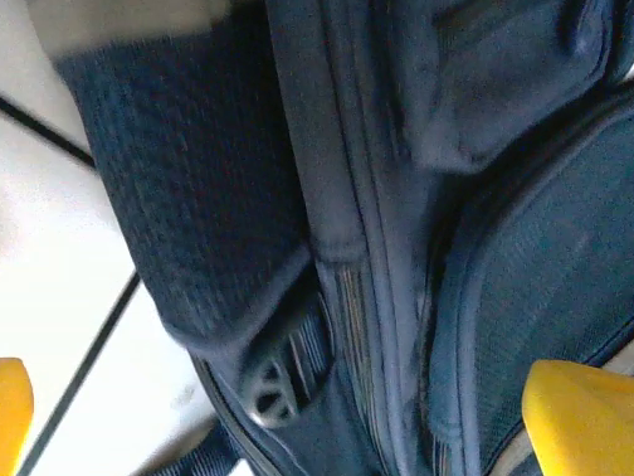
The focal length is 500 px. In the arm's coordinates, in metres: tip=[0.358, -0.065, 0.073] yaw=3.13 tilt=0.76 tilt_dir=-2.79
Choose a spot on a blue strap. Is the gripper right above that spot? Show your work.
Blue strap: pixel (208, 465)
Going straight down, the gripper lands at: (127, 292)
Error right in the image ≈ 0.024 m
Error up in the image ≈ -0.069 m
Image right, in the arm's axes = (cos(yaw), sin(yaw)) = (cos(3.13), sin(3.13)) = (-1.000, 0.012)
Image up, in the arm's axes = (-sin(yaw), cos(yaw)) = (-0.012, -1.000)
Move = error right × image right + error up × image up = 0.024 × (-1.000, 0.012) + (-0.069) × (-0.012, -1.000) = (-0.023, 0.069) m
New position = tip + move = (0.358, -0.065) + (-0.023, 0.069) = (0.335, 0.004) m
Length of the move = √((-0.023)² + 0.069²) = 0.073 m
Lined up (within 0.02 m)? 0.073 ≥ 0.02, so no
